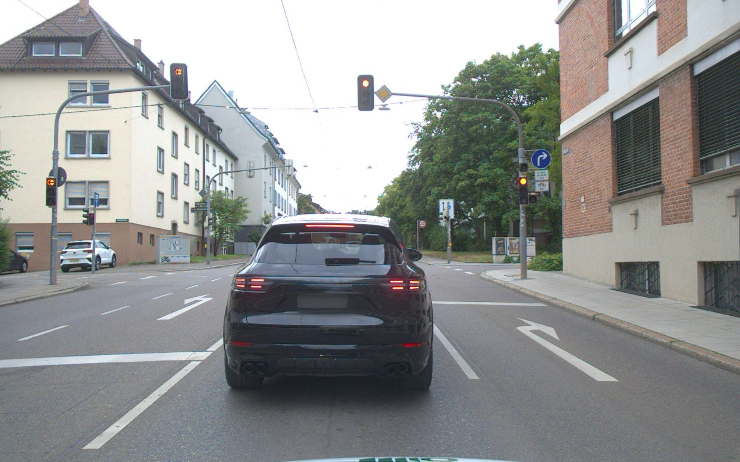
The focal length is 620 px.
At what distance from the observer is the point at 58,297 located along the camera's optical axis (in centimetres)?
1655

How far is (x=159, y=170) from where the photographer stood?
42.2 m

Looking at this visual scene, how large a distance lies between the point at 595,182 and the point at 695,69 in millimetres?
5407

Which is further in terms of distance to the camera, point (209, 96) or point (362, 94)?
point (209, 96)

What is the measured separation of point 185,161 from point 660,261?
1610 inches

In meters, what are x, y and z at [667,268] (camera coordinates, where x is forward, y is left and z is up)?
(13.30, -6.22, -0.85)

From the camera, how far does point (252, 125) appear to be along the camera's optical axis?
6825cm

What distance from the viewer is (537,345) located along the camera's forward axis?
8670 millimetres

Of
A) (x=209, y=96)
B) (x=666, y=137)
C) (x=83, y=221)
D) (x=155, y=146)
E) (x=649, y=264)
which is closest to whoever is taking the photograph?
(x=666, y=137)

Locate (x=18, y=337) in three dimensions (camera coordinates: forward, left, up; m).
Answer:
(9.61, 5.52, -1.62)

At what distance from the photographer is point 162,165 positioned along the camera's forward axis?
43122 millimetres

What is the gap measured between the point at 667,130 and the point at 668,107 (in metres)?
0.46

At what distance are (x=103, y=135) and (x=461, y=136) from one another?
22792 millimetres

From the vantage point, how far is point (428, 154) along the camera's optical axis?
169 feet

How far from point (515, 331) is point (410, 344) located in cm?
493

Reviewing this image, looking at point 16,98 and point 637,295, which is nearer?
point 637,295

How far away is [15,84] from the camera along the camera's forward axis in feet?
122

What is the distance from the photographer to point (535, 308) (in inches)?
513

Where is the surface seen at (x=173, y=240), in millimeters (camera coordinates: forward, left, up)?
(38098, 12398, -751)

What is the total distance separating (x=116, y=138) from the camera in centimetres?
3702

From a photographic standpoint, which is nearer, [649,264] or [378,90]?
[649,264]

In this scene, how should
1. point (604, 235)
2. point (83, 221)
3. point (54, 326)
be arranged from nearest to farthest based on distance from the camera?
point (54, 326) → point (604, 235) → point (83, 221)

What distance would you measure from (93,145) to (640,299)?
33512 millimetres
